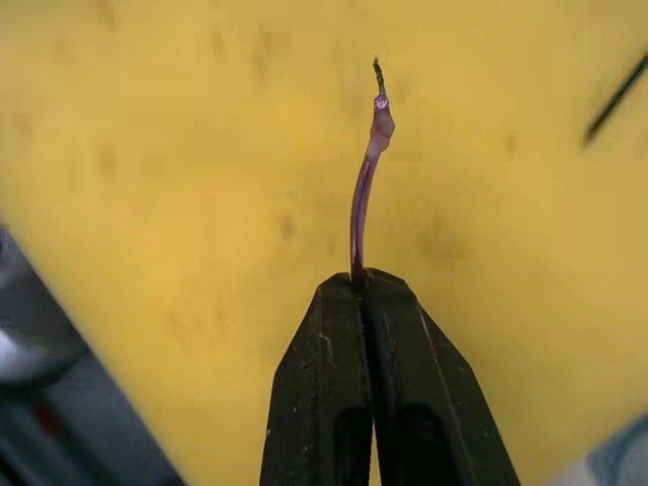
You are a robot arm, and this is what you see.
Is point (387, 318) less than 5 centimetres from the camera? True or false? false
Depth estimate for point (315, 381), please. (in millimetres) 62
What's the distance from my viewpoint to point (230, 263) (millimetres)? 156
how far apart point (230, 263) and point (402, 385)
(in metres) 0.108
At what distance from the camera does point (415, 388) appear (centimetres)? 6.0
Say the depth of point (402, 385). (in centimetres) 6.1
